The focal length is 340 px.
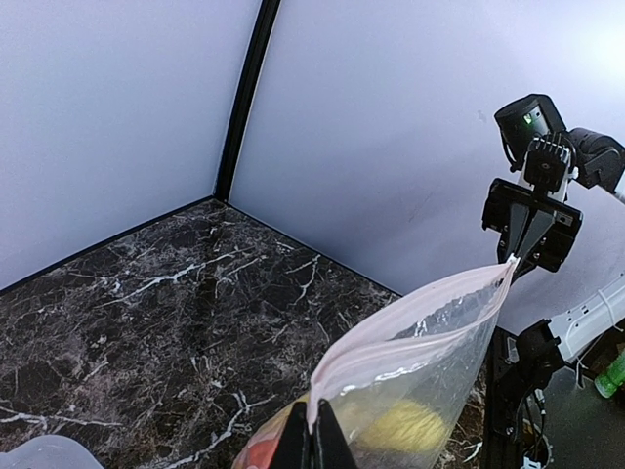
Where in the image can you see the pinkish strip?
(410, 313)

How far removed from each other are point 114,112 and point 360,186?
1.649ft

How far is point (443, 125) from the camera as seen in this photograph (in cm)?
58.9

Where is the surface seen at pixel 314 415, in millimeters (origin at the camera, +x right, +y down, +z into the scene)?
(3, 46, 78)

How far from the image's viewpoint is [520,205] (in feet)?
0.871

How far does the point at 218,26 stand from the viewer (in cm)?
56.2

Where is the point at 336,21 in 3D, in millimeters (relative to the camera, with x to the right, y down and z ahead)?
(67, -449, 601)

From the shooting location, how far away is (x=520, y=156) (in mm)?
312

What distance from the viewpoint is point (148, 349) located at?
0.390 m

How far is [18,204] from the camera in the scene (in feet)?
1.184

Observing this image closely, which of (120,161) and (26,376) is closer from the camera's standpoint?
(26,376)

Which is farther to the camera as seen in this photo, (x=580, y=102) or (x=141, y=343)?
(x=580, y=102)

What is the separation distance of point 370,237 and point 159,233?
446 mm

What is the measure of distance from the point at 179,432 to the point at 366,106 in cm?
64.0

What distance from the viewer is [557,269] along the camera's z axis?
0.269m

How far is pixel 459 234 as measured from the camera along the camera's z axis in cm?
64.8

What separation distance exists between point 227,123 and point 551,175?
687 mm

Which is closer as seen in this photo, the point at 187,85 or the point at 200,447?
the point at 200,447
